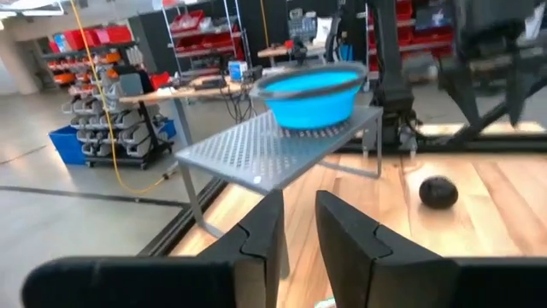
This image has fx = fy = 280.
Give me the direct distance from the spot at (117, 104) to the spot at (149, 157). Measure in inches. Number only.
24.6
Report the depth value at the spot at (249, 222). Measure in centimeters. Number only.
7.6
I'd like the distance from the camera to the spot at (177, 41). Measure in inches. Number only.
193.2
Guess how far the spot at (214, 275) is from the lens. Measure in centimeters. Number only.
3.4
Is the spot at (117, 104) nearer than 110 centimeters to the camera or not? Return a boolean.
false
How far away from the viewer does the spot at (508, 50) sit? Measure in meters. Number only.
0.311
